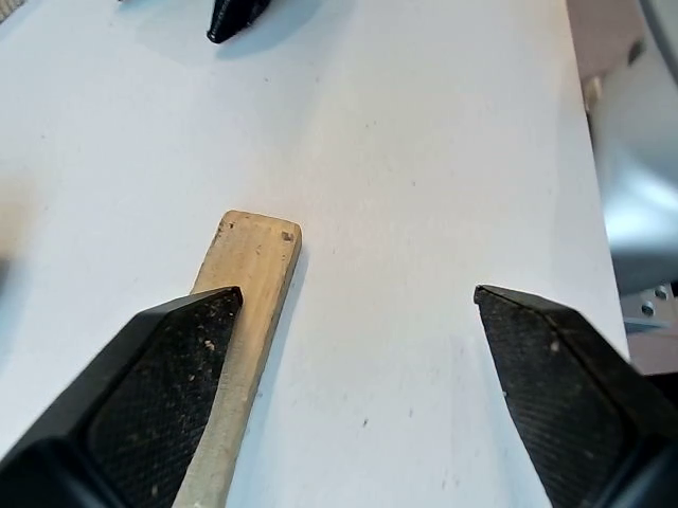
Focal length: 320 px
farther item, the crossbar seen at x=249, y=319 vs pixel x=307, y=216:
Pixel x=307, y=216.
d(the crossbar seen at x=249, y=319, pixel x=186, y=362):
2.5 centimeters.
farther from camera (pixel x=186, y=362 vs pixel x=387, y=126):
Pixel x=387, y=126.
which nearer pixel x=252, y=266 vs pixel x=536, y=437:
Pixel x=536, y=437.
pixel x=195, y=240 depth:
10.9 centimeters.
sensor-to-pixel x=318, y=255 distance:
11.1 centimeters.
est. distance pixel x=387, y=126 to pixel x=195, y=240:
8.7 centimeters.
